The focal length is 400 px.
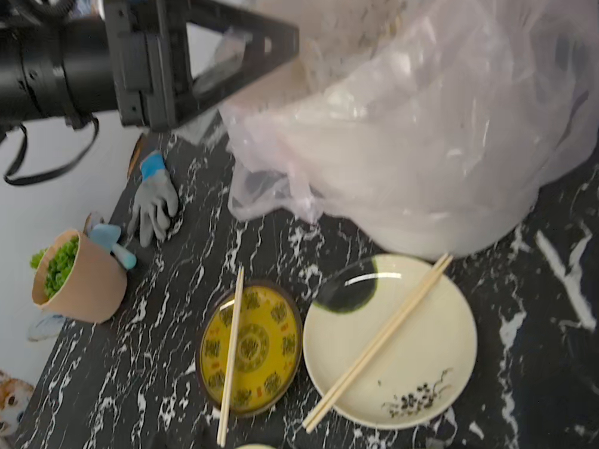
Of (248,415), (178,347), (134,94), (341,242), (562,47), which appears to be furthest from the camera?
(178,347)

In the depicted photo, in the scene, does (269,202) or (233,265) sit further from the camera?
(233,265)

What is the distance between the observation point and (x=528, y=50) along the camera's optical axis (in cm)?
25.1

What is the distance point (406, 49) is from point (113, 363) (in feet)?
1.957

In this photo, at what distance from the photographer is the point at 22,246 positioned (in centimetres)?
69.4

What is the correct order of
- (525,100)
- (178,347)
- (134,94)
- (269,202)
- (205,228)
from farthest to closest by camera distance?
(205,228) > (178,347) > (269,202) > (525,100) > (134,94)

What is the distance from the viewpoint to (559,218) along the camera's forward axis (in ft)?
1.321

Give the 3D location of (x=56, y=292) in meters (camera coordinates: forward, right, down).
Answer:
(0.574, -0.391, 0.104)

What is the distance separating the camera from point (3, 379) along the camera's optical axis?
668 millimetres

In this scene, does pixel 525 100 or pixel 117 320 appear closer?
pixel 525 100

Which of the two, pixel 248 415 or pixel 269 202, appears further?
pixel 248 415

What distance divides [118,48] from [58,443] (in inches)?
25.67

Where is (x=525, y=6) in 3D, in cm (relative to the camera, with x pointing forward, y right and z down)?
(24.9, 11.1, -10.6)

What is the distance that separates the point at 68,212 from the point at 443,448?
2.484 ft

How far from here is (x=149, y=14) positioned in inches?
7.48

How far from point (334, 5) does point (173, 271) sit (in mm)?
429

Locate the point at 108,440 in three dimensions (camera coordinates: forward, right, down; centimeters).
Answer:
(53.2, -27.5, 29.5)

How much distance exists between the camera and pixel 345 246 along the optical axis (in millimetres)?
493

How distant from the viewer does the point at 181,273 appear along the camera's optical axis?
0.614m

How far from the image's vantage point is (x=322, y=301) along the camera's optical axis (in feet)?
1.498

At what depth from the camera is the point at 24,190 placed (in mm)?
695

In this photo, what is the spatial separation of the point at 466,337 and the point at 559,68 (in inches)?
7.68

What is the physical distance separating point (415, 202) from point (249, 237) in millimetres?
310
